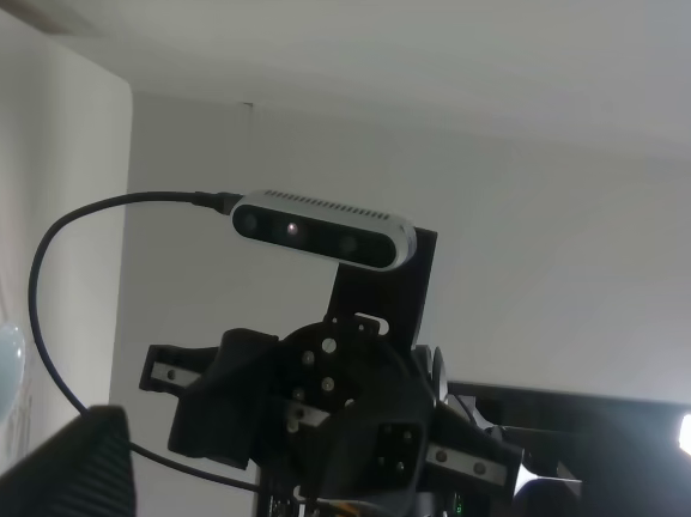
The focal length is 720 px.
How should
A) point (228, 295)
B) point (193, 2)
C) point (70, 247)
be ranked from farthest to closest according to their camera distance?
point (228, 295) → point (70, 247) → point (193, 2)

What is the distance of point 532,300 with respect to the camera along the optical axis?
120.0 cm

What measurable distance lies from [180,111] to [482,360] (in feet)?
2.070

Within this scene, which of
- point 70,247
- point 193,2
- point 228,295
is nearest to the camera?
point 193,2

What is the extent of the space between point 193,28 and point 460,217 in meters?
0.669

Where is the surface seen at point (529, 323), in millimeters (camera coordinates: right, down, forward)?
(305, 108, 1206)

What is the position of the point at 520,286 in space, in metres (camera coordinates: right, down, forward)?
(0.287, 0.046, 1.196)

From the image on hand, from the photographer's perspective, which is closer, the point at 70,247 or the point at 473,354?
the point at 70,247

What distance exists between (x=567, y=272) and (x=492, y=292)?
12.5 cm

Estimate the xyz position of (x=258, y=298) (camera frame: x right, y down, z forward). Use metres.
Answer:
(-0.137, 0.063, 1.135)

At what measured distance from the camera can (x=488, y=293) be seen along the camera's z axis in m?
1.197

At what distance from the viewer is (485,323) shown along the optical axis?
1203 millimetres

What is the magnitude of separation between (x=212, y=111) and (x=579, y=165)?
58.4 cm

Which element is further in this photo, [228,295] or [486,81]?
[228,295]

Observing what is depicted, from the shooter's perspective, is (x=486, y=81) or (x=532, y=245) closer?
(x=486, y=81)

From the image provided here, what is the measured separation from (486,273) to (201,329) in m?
0.468

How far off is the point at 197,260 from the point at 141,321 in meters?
0.130

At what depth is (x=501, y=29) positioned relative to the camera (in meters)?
0.526

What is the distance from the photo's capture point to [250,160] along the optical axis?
1153 millimetres

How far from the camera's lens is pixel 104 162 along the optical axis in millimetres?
720

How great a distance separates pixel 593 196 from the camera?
1.174m

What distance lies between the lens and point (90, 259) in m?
0.701

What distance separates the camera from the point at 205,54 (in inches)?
27.10
